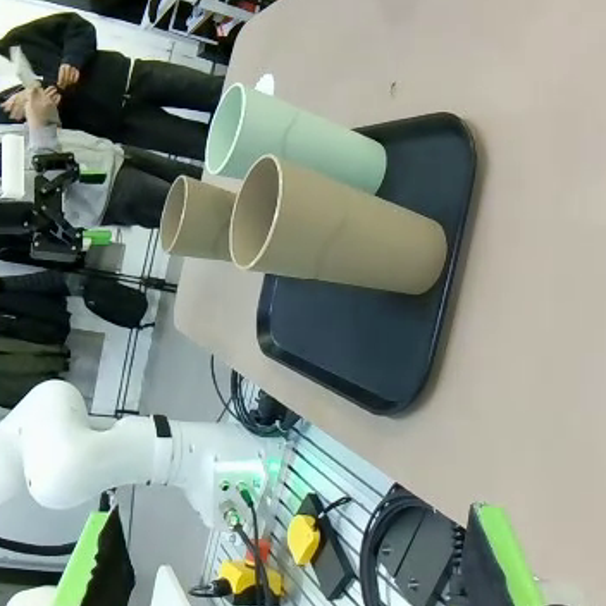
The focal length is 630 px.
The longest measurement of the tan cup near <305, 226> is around 17.3 cm.
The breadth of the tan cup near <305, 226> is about 7.0 cm.
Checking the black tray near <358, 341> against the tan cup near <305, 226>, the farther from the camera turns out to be the black tray.
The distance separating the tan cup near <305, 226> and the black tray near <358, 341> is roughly 19.2 cm.
